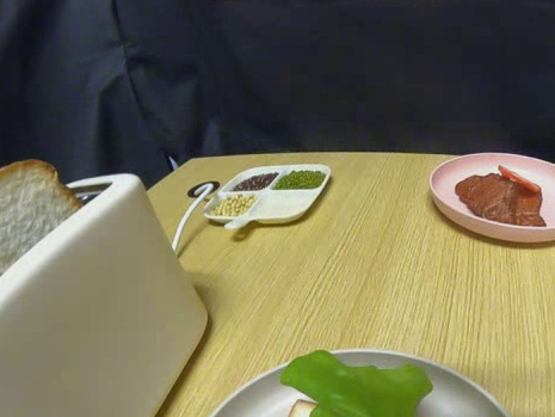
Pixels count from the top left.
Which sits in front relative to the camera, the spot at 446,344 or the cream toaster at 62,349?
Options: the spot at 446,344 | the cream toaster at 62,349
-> the cream toaster at 62,349
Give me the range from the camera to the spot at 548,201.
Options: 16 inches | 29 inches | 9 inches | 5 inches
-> 16 inches
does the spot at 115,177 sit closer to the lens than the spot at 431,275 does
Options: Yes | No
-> Yes
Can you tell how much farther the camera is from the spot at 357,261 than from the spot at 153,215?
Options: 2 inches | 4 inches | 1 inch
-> 4 inches
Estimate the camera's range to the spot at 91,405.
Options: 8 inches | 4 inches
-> 8 inches
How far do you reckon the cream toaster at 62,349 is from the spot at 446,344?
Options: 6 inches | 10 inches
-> 10 inches
